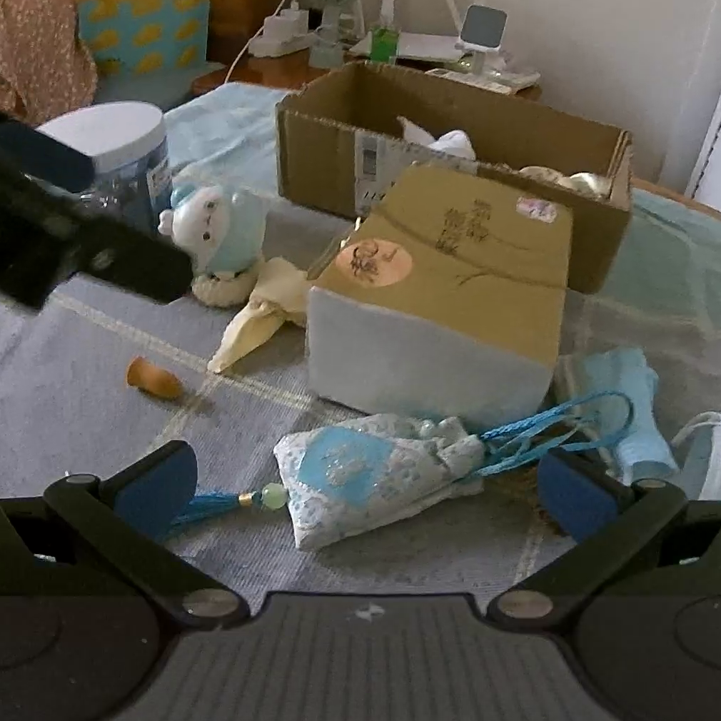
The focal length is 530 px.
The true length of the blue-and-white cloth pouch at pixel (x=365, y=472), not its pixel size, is 7.4 centimeters.
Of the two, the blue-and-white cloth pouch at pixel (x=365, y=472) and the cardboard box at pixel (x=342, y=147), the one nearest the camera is the blue-and-white cloth pouch.
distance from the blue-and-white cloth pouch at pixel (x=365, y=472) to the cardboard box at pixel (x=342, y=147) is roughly 20.4 centimeters
